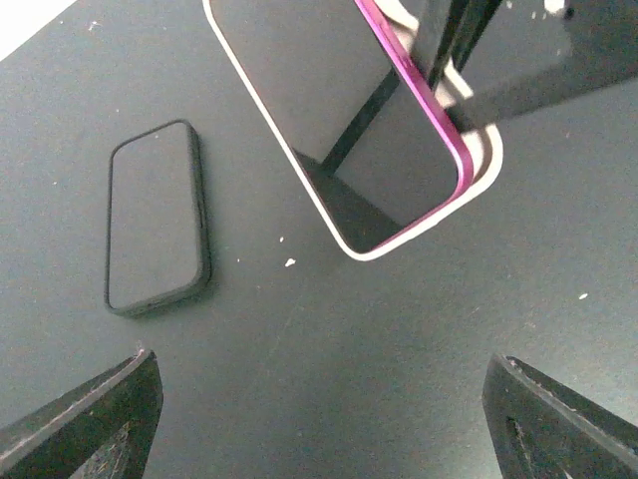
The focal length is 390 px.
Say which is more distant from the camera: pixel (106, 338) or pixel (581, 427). Pixel (106, 338).
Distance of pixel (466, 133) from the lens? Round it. 12 cm.
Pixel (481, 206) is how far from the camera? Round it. 23 cm.
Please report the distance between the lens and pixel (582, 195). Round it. 21 cm.
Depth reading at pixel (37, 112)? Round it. 40 cm.
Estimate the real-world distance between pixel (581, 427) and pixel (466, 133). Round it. 9 cm.
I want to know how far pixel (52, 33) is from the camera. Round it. 46 cm.
